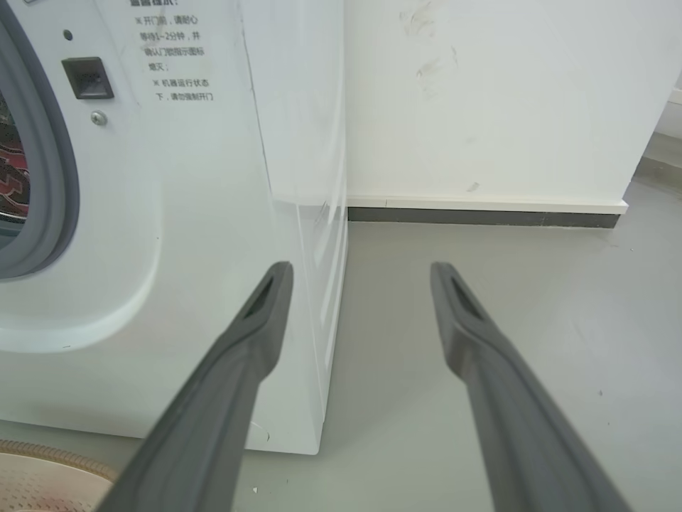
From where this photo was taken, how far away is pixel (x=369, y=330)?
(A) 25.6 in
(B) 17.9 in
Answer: (A) 25.6 in
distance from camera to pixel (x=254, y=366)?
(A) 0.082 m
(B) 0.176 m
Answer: (A) 0.082 m
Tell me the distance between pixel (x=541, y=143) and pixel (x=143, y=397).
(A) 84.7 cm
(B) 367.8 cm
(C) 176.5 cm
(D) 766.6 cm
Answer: (A) 84.7 cm
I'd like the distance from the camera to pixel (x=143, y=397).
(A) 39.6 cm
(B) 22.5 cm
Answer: (A) 39.6 cm
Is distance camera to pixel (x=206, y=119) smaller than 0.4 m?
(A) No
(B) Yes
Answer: (B) Yes
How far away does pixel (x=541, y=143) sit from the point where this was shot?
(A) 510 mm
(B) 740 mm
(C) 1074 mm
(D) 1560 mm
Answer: (B) 740 mm
